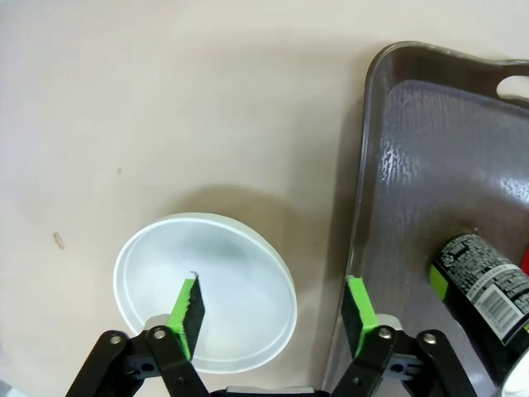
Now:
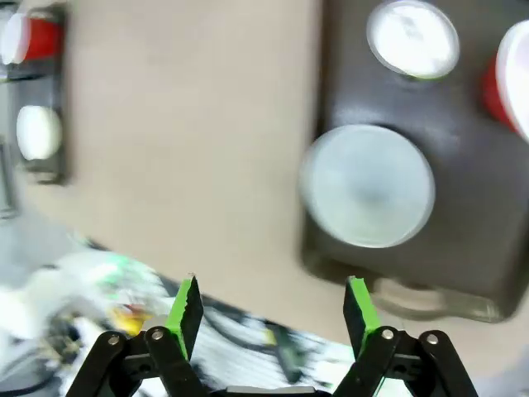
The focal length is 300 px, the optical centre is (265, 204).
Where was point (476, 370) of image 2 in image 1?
out of view
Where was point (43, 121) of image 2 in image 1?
out of view
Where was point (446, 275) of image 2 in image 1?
out of view
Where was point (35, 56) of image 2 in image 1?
out of view
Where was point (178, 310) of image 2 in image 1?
on the gripper
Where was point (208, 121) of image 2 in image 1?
hidden
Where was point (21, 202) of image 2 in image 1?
out of view
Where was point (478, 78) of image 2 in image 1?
[519, 252]
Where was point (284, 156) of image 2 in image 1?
[275, 370]
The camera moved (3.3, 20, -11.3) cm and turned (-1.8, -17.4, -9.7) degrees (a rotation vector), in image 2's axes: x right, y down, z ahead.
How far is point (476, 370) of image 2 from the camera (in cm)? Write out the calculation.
Match in image 1: out of view, so can't triangulate
Depth: about 31.2 cm
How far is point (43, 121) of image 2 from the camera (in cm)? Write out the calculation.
Match in image 1: out of view, so can't triangulate
Depth: about 44.8 cm
